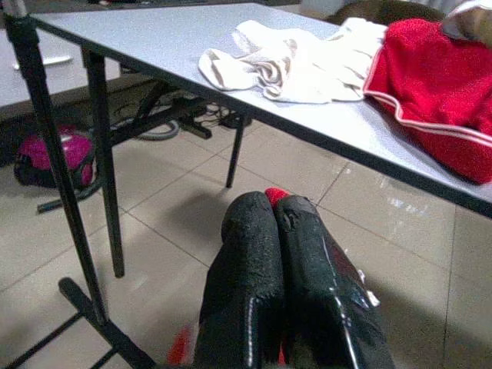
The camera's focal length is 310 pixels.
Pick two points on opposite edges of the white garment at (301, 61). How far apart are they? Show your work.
True size ≈ 23.9 cm
Edge pixels: (198, 64), (371, 60)
Size in the image = √((371 − 198)² + (64 − 60)²) = 173 px
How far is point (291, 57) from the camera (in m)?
0.383
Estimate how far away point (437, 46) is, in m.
0.410
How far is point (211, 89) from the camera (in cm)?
37.7
